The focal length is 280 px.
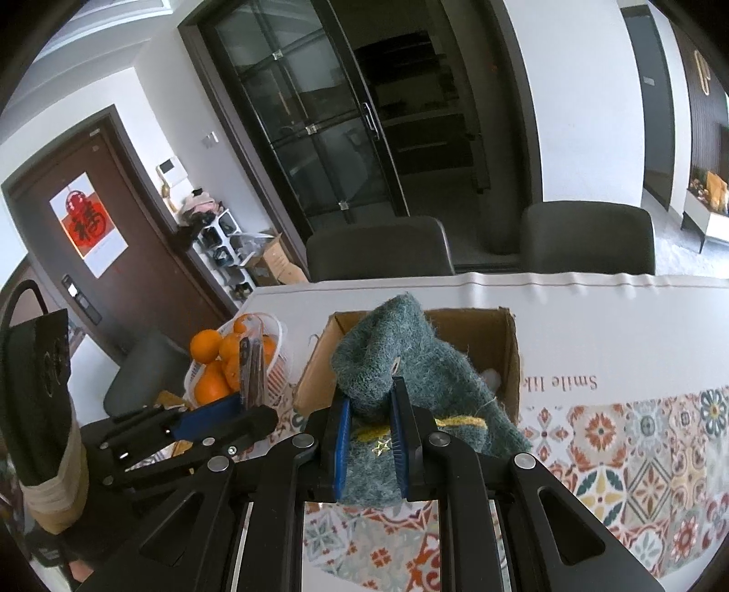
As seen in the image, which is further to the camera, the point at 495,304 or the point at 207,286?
the point at 207,286

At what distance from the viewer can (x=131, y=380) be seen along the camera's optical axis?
66.6cm

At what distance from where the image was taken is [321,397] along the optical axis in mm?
342

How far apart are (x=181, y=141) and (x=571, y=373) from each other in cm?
225.8

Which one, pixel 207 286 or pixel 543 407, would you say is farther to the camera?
pixel 207 286

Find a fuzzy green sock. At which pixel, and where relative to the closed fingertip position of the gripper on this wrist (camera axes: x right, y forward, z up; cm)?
(387, 360), offset (0.7, -1.8, 1.8)

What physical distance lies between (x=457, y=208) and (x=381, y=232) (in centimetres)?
188.2

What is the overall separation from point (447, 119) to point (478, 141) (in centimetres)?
162.7

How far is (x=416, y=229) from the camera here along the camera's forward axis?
0.58 meters

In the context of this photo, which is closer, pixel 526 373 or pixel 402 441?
pixel 402 441

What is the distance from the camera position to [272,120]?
1.25 meters

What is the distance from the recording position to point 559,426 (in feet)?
0.98

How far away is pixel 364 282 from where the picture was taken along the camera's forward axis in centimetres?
67.1

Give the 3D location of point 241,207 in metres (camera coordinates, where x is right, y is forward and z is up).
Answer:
(-0.859, 1.655, 0.711)

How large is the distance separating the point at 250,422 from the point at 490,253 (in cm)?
180.7

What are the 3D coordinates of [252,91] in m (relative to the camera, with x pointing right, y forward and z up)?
(-0.660, 1.112, 1.254)

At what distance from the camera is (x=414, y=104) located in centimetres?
251.9

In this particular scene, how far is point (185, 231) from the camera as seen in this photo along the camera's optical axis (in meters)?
1.55
